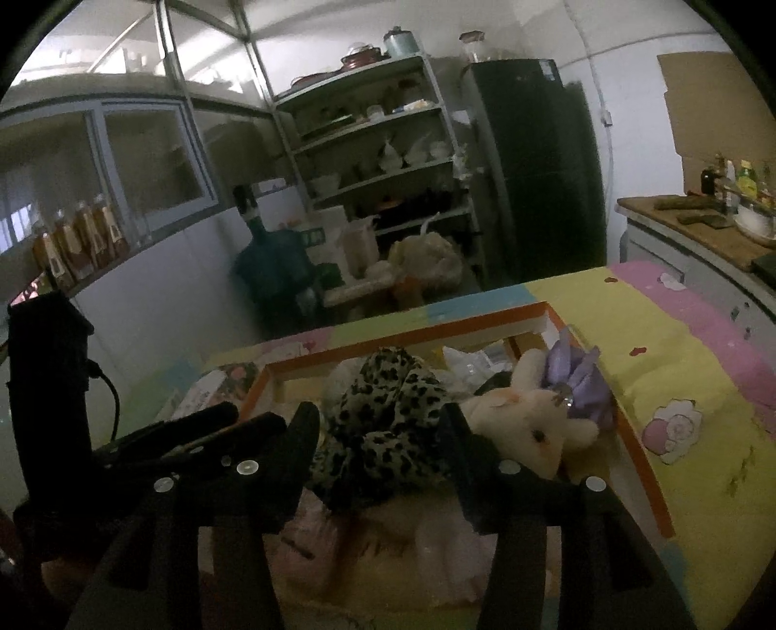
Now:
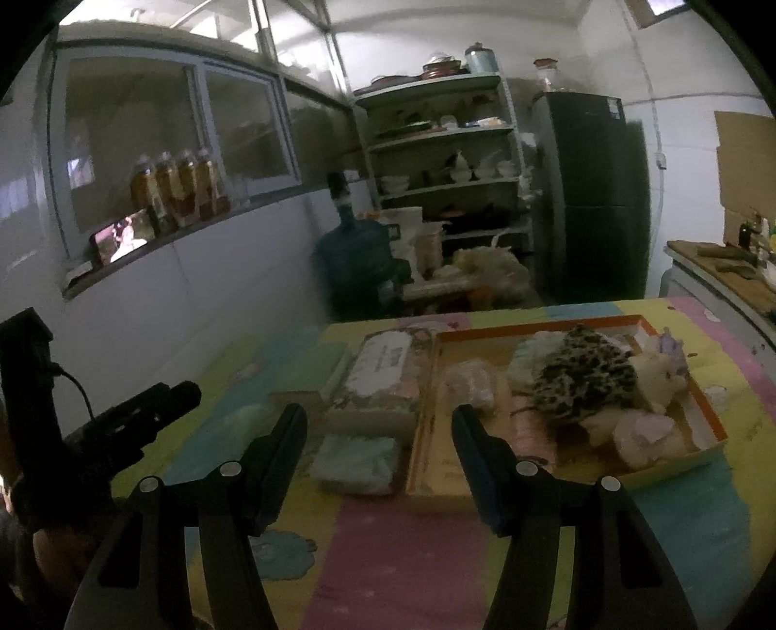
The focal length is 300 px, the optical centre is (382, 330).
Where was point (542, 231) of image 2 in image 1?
[490, 208]
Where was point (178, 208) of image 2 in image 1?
[75, 262]
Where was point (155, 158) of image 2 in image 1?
[52, 218]
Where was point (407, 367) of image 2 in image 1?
hidden
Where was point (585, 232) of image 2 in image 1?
[532, 203]
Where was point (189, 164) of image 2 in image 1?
[83, 215]
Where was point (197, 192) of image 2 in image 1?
[92, 241]
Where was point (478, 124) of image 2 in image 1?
[404, 109]
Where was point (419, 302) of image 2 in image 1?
[342, 307]
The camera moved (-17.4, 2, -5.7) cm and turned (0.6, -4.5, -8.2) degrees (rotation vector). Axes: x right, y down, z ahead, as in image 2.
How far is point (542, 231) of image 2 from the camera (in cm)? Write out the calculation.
Match in image 1: (490, 208)
Lens distortion: too large to triangulate
Depth by eye ≈ 180.2 cm
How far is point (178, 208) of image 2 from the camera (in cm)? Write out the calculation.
Match in image 1: (75, 262)
Lens distortion: too large to triangulate
Depth by eye ≈ 46.5 cm
